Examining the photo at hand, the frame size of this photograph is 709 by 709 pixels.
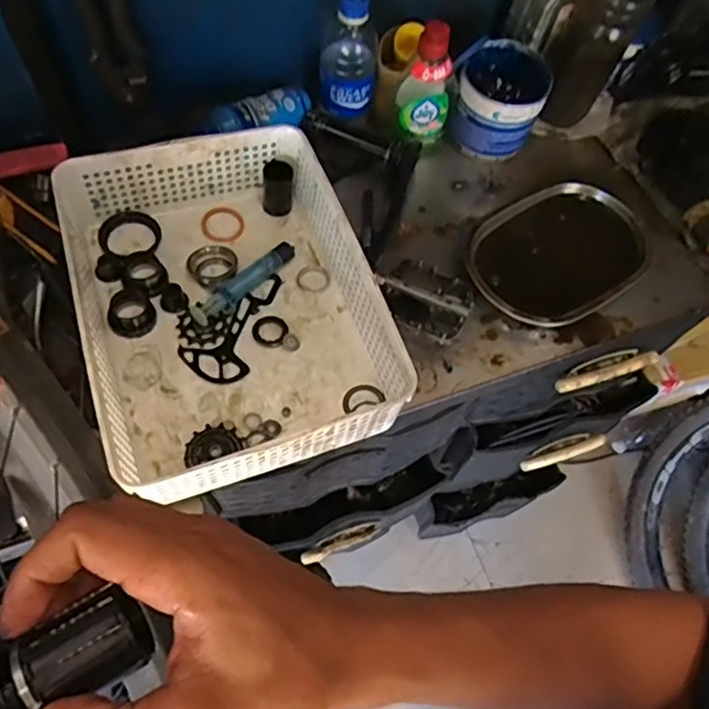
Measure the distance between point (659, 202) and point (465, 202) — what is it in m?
0.231

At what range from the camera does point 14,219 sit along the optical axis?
62.8 cm

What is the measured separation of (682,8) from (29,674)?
2.986ft

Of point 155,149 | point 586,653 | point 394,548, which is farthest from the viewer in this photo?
point 394,548

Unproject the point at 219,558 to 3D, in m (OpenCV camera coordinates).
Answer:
(-0.052, 0.078, 0.235)

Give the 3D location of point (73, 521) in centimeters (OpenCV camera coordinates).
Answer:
(-10.4, 6.2, 22.8)

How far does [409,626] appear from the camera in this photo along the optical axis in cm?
26.9

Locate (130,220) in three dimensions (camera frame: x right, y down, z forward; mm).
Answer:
(-229, -137, 630)

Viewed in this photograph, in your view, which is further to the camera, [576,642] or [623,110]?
[623,110]

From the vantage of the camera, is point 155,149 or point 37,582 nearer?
point 37,582

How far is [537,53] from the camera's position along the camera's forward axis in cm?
71.1

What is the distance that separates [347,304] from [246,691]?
1.426 ft

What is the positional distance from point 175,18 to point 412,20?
258 millimetres

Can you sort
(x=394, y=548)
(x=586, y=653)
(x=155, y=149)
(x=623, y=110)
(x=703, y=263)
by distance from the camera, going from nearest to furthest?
(x=586, y=653) → (x=155, y=149) → (x=703, y=263) → (x=623, y=110) → (x=394, y=548)

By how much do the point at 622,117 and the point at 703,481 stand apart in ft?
2.802

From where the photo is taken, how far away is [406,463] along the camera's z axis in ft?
2.691

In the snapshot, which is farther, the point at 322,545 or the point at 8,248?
the point at 322,545

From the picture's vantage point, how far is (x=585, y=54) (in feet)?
2.284

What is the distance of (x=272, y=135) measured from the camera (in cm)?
62.8

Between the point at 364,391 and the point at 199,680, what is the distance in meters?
0.374

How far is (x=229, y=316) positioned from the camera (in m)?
0.602

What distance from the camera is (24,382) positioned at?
0.468 meters

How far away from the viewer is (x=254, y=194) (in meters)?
0.672
